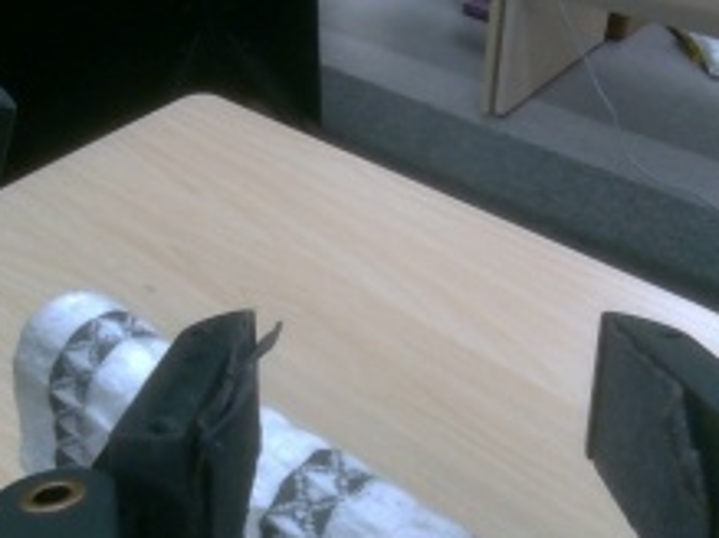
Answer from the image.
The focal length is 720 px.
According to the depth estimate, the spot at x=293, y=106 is one hundred sixty-five centimetres from the camera.
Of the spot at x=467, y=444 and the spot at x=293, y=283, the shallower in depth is the spot at x=467, y=444.
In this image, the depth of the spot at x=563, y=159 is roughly one hundred sixty-nine centimetres.
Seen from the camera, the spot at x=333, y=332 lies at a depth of forty-four centimetres.
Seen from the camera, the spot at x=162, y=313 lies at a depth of forty-six centimetres.
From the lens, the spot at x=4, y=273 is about forty-nine centimetres away.
